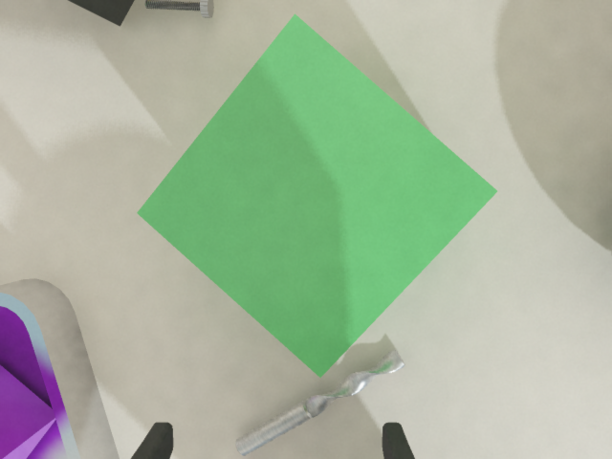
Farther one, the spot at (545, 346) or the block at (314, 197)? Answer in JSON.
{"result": "spot at (545, 346)"}
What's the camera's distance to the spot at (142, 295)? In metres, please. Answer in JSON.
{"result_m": 0.211}
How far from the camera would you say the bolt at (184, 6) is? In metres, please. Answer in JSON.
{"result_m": 0.190}
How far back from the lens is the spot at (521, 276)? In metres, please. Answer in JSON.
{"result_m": 0.189}
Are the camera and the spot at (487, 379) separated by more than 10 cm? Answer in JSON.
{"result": true}
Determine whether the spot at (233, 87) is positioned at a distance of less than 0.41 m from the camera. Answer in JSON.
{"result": true}
